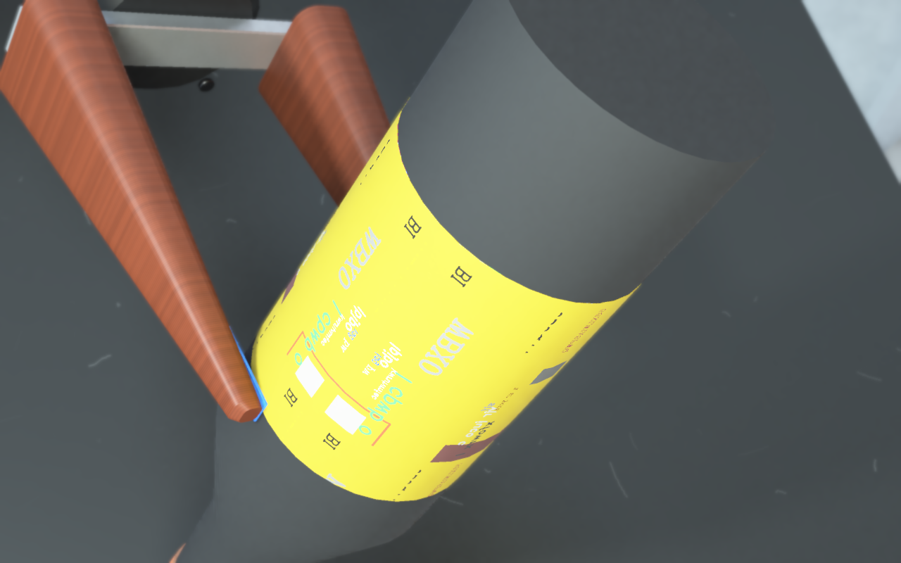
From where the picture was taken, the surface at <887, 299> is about 45.4 centimetres away.
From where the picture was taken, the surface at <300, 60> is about 35.4 centimetres away.
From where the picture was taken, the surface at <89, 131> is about 29.1 centimetres away.
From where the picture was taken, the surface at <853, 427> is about 43.2 centimetres away.
